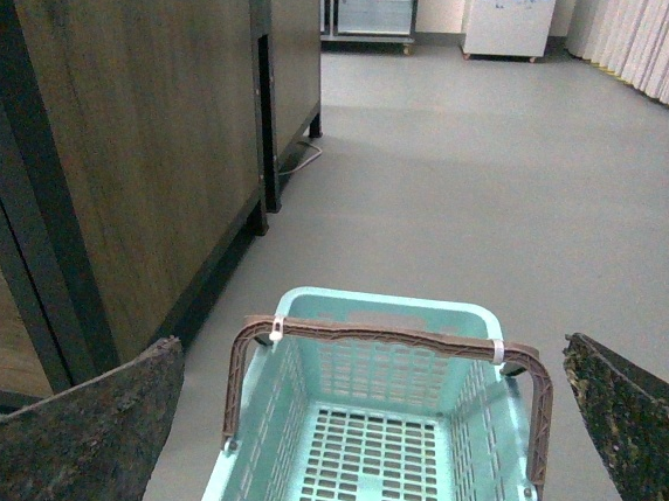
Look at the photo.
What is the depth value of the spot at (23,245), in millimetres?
462
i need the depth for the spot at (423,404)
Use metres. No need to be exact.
0.67
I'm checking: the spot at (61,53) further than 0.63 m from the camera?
No.
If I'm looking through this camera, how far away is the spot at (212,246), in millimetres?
871
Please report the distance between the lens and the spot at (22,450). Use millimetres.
60
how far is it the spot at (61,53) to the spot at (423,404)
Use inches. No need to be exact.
24
